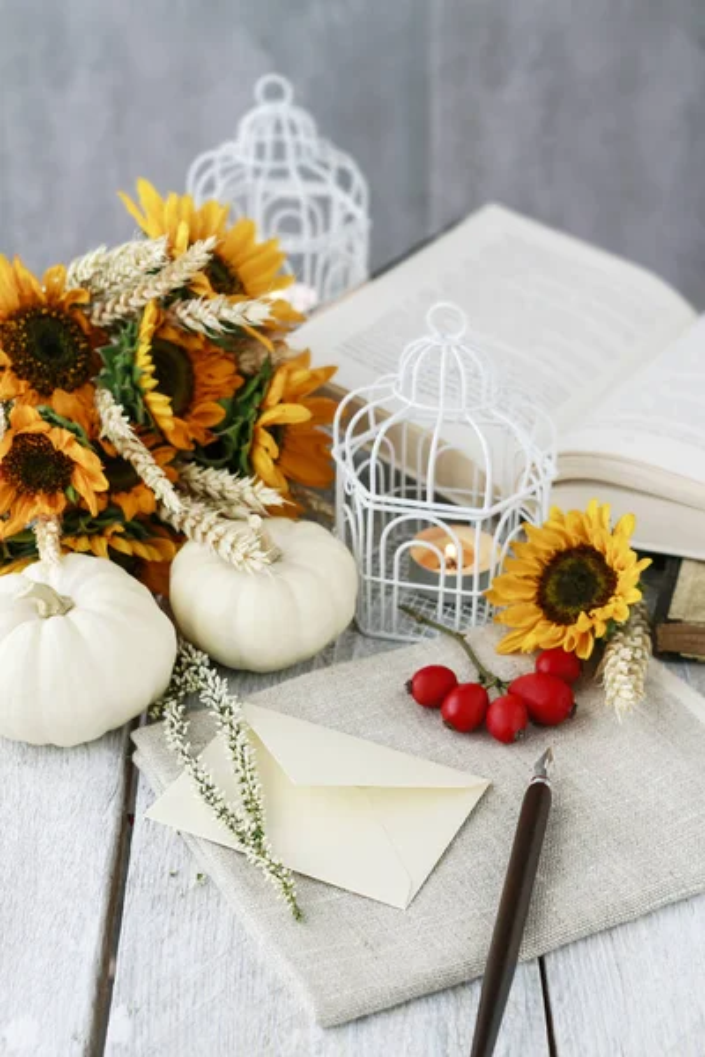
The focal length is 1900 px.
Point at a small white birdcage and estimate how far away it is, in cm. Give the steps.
Location: (436, 480)
Endpoints: (411, 638), (460, 310)
Size in the image = sqrt((460 - 411)**2 + (638 - 310)**2) = 332 px
Physical size ~ 13.4 cm
Distance from the camera = focal length * physical size / size in the image = 1900 * 13.4 / 332 = 76.7 cm
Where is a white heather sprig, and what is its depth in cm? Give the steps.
Location: (240, 758)
Endpoints: (180, 645), (296, 916)
Size in the image = sqrt((296 - 180)**2 + (916 - 645)**2) = 295 px
Physical size ~ 10.1 cm
Distance from the camera = focal length * physical size / size in the image = 1900 * 10.1 / 295 = 65.1 cm
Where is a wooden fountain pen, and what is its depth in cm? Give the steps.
Location: (513, 908)
Endpoints: (482, 1056), (549, 749)
Size in the image = sqrt((549 - 482)**2 + (1056 - 749)**2) = 314 px
Physical size ~ 9.7 cm
Distance from the camera = focal length * physical size / size in the image = 1900 * 9.7 / 314 = 58.7 cm
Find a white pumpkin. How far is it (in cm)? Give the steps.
Location: (267, 599)
Endpoints: (177, 617), (356, 580)
Size in the image = sqrt((356 - 177)**2 + (617 - 580)**2) = 183 px
Physical size ~ 6.8 cm
Distance from the camera = focal length * physical size / size in the image = 1900 * 6.8 / 183 = 70.6 cm
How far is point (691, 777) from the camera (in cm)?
65.4
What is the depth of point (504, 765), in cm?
65.8
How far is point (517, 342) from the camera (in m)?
0.89
